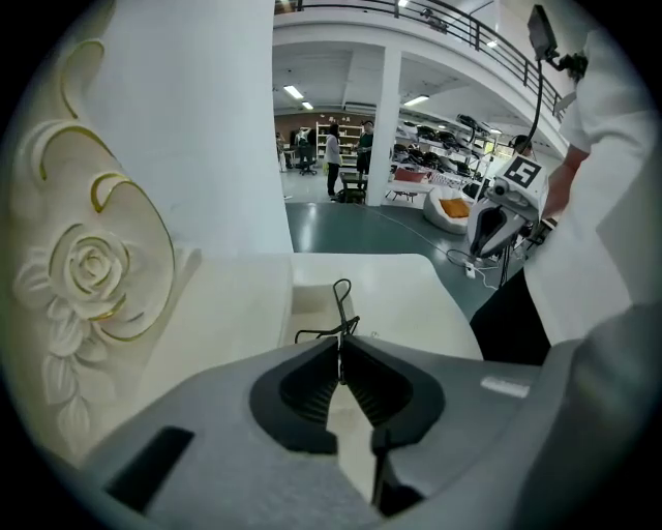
Ranking pixel (438, 192) and the small drawer located at (309, 302) by depth, the farther comes out as pixel (438, 192).
Seen from the camera, of pixel (382, 238) and pixel (247, 131) the further one is pixel (382, 238).
Between pixel (415, 209) and pixel (456, 200), the one more in the foreground is pixel (456, 200).
The z-distance from the camera to pixel (410, 218) is 2.30 meters.
Pixel (456, 169) sits 2.08 meters from the camera.
